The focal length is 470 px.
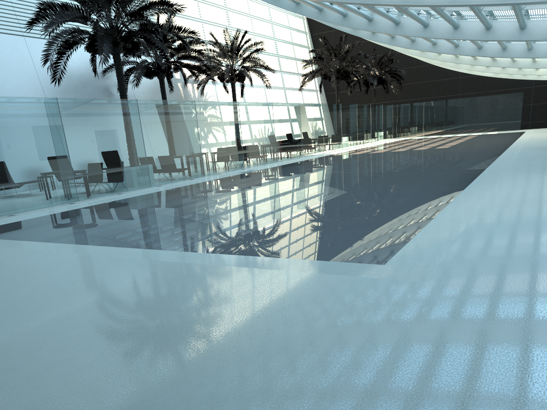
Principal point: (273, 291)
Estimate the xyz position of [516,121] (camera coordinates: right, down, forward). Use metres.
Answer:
(18.12, -12.68, 34.68)

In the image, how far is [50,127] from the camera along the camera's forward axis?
38.9 feet

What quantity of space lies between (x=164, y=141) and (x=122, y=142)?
72.8 inches

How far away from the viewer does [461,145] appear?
23.7 metres

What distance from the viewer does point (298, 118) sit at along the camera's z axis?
23558mm

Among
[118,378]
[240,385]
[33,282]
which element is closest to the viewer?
[240,385]

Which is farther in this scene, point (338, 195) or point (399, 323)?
point (338, 195)

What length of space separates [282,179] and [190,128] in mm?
4472

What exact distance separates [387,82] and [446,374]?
37883 millimetres

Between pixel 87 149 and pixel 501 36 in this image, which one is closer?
pixel 87 149

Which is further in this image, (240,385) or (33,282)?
(33,282)

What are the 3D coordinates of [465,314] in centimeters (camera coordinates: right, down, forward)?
(142, 17, 345)

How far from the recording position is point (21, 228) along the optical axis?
9.35m

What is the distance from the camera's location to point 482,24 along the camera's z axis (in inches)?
568

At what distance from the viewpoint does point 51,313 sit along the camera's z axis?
4.20m

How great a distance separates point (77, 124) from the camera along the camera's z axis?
12537mm

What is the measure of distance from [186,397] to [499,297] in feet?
8.54

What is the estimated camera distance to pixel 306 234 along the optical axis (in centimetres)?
669

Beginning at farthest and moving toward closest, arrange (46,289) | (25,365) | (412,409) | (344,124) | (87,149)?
(344,124) > (87,149) > (46,289) > (25,365) > (412,409)

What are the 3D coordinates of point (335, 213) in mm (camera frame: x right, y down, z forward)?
(1088, -1370, 8142)

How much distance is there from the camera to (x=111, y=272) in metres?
5.39

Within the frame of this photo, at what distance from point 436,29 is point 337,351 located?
15.7 meters

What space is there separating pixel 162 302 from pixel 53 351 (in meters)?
1.08
